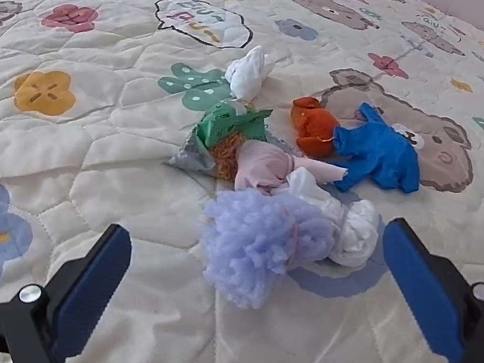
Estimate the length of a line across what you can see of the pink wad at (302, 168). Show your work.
Physical size ~ 7.4 cm
Endpoints: (237, 164), (345, 171)
Apparent size = sqrt((345 - 237)**2 + (171 - 164)**2) = 108 px
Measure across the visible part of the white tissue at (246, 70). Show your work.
Physical size ~ 3.8 cm
Endpoints: (239, 59), (259, 90)
Apparent size = sqrt((259 - 239)**2 + (90 - 59)**2) = 37 px
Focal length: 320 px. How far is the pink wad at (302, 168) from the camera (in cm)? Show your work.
Depth = focal length * physical size / apparent size = 320 * 7.4 / 108 = 21.9 cm
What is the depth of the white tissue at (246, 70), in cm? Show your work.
Depth = focal length * physical size / apparent size = 320 * 3.8 / 37 = 32.9 cm
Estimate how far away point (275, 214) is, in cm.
15.4
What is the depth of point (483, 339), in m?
0.047
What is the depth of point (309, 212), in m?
0.171
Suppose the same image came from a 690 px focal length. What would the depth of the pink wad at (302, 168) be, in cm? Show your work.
Depth = focal length * physical size / apparent size = 690 * 7.4 / 108 = 47.3 cm
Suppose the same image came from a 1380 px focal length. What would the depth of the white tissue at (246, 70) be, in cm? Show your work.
Depth = focal length * physical size / apparent size = 1380 * 3.8 / 37 = 141.7 cm
